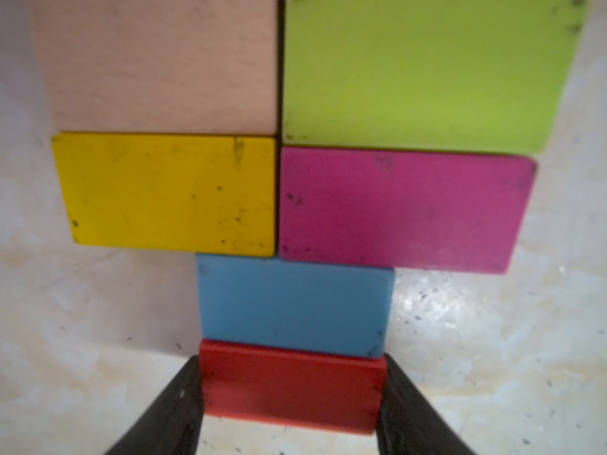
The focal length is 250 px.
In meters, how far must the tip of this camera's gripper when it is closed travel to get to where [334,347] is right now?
0.03

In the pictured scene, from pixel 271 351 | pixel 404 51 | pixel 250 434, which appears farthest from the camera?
pixel 250 434

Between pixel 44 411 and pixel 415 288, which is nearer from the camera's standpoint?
pixel 415 288

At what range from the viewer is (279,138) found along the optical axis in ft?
0.21

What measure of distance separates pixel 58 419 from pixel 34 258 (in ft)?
0.26

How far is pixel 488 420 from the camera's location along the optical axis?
0.344 feet

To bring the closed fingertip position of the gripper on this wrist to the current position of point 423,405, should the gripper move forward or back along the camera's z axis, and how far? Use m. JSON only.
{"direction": "back", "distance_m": 0.024}

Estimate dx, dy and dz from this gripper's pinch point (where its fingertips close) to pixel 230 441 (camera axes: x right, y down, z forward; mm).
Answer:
(-27, 41, 19)

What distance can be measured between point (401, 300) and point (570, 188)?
0.06m

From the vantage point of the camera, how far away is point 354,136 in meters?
0.06

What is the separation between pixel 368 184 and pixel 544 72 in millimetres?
41

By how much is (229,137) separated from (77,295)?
0.09 m

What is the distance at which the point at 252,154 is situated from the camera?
63 millimetres

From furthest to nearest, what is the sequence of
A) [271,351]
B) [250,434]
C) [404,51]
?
[250,434] → [271,351] → [404,51]

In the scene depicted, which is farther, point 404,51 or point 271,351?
point 271,351

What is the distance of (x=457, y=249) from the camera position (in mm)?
69

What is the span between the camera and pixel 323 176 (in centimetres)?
6.4

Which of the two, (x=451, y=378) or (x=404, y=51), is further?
(x=451, y=378)

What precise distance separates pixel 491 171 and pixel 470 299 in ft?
0.15

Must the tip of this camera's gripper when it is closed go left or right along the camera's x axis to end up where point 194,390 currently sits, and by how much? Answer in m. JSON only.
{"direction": "left", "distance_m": 0.029}

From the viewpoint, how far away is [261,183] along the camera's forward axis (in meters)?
0.07

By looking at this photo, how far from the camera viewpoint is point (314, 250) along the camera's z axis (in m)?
0.07

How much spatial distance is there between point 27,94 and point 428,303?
0.14 meters

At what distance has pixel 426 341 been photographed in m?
0.10

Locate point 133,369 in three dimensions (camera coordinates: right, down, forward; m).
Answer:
(-0.072, 0.056, 0.104)

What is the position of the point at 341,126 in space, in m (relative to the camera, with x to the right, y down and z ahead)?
(0.009, -0.022, 0.061)

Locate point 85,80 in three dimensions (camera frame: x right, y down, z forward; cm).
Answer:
(-5.3, -3.4, 5.9)
